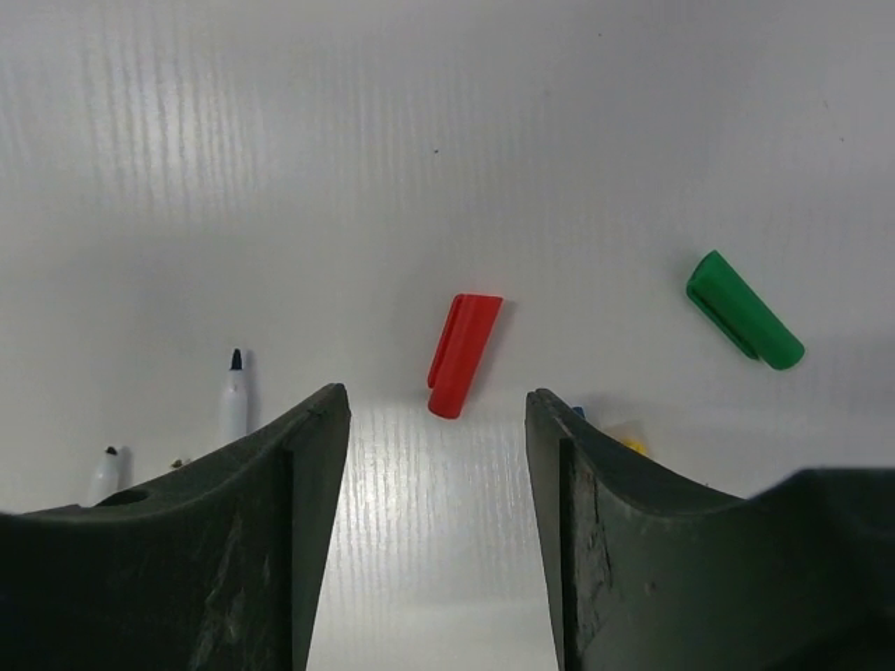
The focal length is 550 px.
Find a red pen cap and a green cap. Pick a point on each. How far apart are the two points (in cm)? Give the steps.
Red pen cap: pixel (473, 313), depth ≈ 17.0 cm
Green cap: pixel (719, 292), depth ≈ 16.3 cm
Difference in the image plane ≈ 7.4 cm
Depth difference = 17.0 − 16.3 = 0.7 cm
Straight-line distance = √(difference in the image plane² + depth difference²) = √(7.4² + 0.7²) = 7.4 cm
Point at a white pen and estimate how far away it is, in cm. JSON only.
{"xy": [106, 475], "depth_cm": 19.3}
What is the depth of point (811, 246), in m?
0.167
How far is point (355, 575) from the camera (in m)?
0.194
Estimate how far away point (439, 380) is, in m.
0.175
